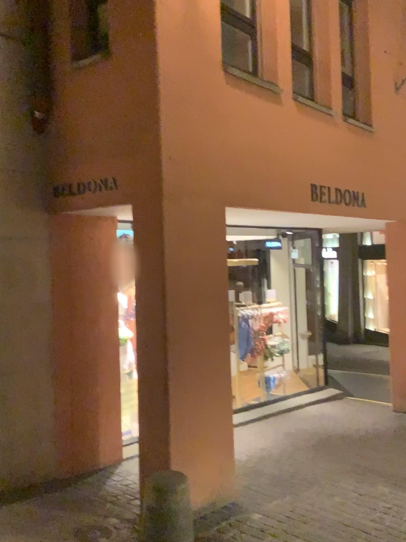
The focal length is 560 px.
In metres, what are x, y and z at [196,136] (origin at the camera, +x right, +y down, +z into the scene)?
(-0.05, -0.99, 4.07)

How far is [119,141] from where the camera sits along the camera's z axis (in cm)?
376

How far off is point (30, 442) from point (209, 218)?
2197 millimetres

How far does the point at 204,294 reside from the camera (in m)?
4.10

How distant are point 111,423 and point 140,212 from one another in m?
2.03

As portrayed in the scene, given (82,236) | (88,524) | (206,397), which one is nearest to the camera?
(88,524)

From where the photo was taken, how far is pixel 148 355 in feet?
12.2

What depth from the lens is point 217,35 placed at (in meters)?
4.28

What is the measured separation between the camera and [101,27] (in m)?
4.05

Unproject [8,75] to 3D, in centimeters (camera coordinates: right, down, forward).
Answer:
(-145, -146, 415)

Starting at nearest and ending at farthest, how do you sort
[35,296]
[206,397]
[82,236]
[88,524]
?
[88,524], [206,397], [35,296], [82,236]

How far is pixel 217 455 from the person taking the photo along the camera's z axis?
4.16 metres

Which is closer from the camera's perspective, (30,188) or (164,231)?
(164,231)

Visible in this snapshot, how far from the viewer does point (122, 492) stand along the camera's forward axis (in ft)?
13.6

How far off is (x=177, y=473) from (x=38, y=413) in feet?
4.75

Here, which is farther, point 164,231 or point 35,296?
point 35,296

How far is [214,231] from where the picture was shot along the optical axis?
421cm

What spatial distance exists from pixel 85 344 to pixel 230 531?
1909 millimetres

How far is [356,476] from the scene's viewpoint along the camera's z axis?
466 centimetres

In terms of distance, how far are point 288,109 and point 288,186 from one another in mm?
706

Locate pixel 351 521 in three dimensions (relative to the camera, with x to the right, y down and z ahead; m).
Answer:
(1.00, 1.68, 3.85)

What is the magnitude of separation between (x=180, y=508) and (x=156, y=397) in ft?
2.28
